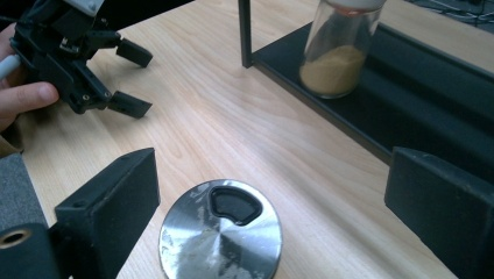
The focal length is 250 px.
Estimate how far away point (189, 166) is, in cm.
24.0
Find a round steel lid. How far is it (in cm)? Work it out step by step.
Location: (219, 230)
Edge pixels: (161, 229), (281, 229)
Span in pixels = 281 - 161 = 120 px
Real span ~ 5.0 cm
Distance = focal length * real span / span in pixels = 250 * 5.0 / 120 = 10.4 cm
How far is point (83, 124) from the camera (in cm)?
27.3
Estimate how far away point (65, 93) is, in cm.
22.2
